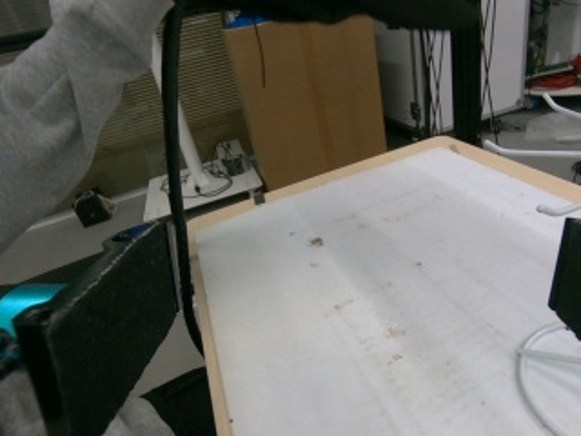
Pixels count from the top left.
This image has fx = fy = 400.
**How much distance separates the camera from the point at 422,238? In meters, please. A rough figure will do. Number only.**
0.52

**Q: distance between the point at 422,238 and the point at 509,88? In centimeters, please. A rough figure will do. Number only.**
235

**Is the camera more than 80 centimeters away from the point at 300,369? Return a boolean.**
false

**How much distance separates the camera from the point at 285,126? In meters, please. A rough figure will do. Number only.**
2.12

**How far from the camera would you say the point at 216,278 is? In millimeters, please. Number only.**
559

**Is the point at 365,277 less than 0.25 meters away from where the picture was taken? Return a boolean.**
false

